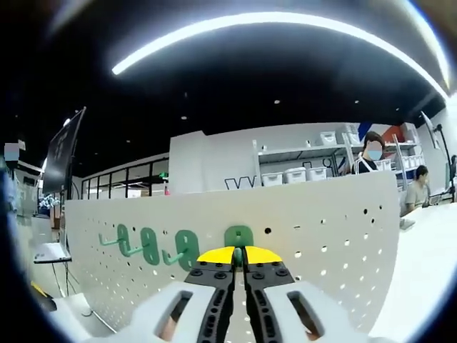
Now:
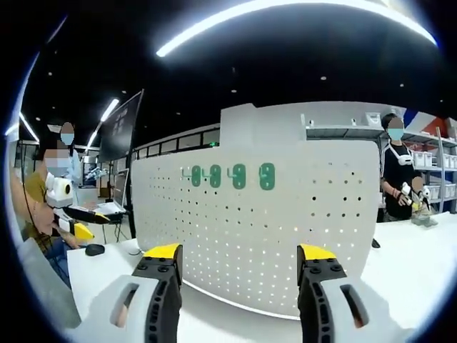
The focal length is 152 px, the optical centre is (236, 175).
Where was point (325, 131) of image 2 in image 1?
[278, 156]
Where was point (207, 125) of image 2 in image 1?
[157, 154]
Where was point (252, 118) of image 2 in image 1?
[202, 148]
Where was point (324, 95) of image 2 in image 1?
[277, 119]
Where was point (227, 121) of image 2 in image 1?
[176, 151]
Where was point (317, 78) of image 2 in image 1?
[271, 102]
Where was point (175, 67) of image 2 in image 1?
[129, 89]
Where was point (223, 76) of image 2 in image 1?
[175, 102]
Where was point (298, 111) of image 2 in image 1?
[250, 137]
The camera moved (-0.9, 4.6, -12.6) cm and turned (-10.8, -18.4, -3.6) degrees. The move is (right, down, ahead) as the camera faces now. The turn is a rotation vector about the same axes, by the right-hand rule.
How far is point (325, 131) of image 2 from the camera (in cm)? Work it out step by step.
Match in image 1: (278, 156)
Lens distortion: too large to triangulate
Depth by eye ~ 195.4 cm
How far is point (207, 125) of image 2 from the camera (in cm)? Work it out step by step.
Match in image 1: (157, 154)
Lens distortion: too large to triangulate
Depth by eye ~ 386.3 cm
